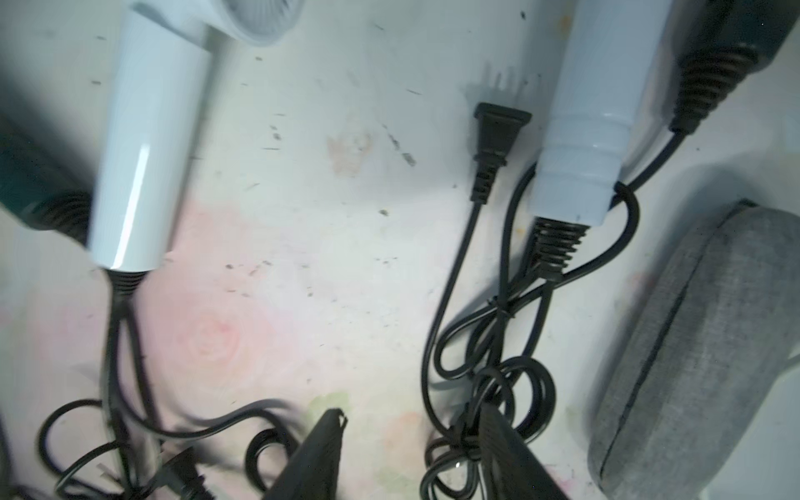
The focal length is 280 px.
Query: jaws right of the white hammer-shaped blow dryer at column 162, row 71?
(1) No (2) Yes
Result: 2
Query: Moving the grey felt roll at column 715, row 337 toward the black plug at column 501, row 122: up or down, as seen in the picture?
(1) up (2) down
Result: 1
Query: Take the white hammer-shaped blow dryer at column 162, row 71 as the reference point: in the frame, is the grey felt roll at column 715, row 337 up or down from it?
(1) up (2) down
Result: 2
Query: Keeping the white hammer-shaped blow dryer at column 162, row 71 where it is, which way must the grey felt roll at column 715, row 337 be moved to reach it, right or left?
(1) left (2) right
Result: 1
